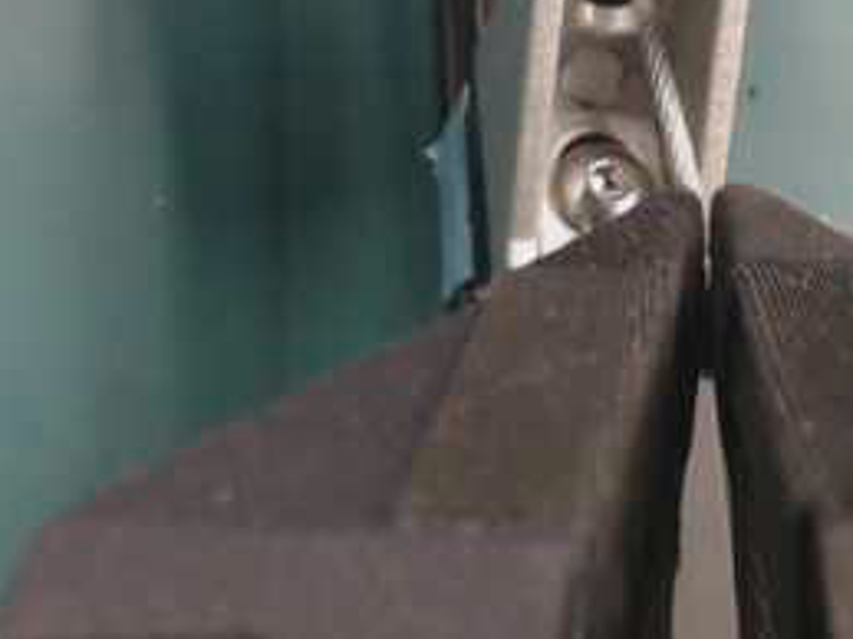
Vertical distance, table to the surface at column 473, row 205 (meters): 0.03
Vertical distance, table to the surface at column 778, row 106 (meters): 0.00
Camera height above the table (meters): 0.20
